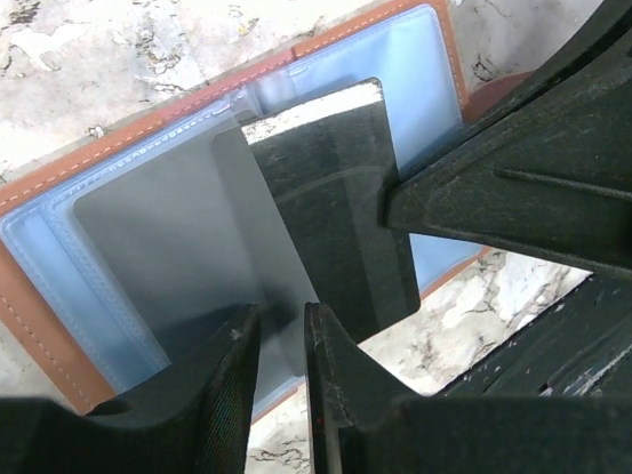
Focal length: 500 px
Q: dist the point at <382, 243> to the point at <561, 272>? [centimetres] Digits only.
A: 12.7
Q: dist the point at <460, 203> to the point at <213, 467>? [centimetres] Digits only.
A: 11.0
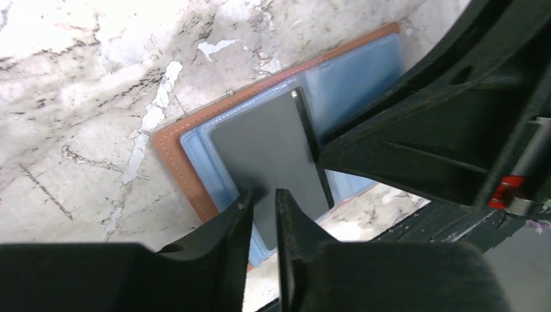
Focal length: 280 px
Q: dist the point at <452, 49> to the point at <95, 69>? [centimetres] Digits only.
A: 16.1
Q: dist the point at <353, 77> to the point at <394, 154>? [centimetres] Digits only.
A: 5.4
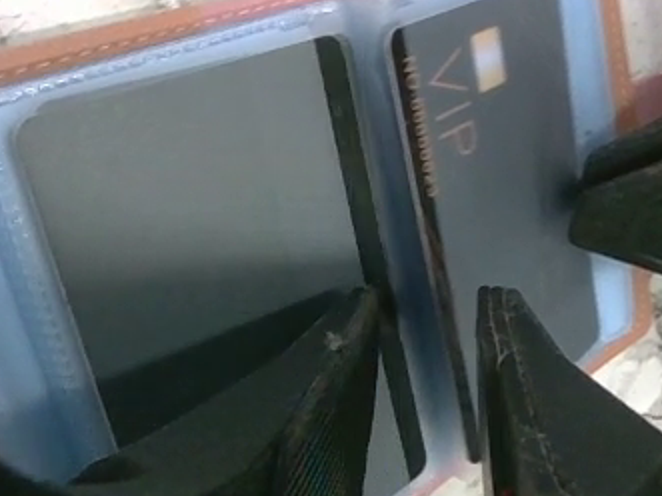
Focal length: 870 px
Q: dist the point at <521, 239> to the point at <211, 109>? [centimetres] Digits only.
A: 7.3
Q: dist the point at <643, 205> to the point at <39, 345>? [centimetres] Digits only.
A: 10.7
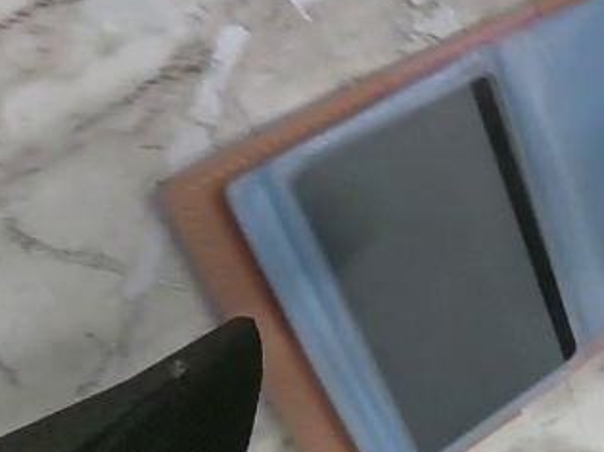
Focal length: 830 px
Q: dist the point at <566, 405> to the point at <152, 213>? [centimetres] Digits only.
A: 13.5
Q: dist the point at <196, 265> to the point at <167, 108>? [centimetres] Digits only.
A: 3.5
